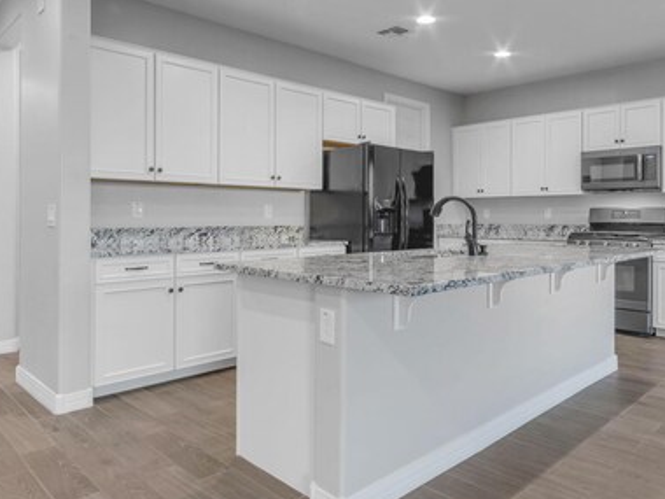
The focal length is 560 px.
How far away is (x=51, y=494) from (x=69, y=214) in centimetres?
145

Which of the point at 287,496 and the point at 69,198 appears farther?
the point at 69,198

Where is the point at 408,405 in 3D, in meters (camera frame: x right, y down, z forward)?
(0.31, 0.62, 2.29)

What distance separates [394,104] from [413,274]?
176 inches

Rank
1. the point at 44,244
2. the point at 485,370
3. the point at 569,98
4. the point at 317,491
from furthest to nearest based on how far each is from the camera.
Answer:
1. the point at 569,98
2. the point at 44,244
3. the point at 485,370
4. the point at 317,491

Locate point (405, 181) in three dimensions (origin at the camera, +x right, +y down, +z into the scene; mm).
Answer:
(645, -605, 4835)

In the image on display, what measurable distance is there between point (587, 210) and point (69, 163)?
16.3 ft

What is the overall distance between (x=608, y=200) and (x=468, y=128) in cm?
180

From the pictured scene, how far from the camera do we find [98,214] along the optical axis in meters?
3.95

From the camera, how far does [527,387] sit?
3.04m

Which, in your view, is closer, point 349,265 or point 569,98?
point 349,265

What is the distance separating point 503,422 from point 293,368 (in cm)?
121

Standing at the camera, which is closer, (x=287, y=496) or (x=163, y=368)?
(x=287, y=496)

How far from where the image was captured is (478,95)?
268 inches

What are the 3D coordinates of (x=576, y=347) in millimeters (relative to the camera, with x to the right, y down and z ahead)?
(1542, 612, 3486)

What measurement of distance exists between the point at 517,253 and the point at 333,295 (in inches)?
63.0

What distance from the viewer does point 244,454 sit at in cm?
260

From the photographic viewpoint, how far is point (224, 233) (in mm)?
4565

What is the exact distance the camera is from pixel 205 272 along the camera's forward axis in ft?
12.7

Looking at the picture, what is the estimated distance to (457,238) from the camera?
6.63 m

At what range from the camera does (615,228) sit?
5510 millimetres

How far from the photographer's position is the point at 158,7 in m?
4.12

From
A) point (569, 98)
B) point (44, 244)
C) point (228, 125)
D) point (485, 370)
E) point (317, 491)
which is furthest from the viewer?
point (569, 98)
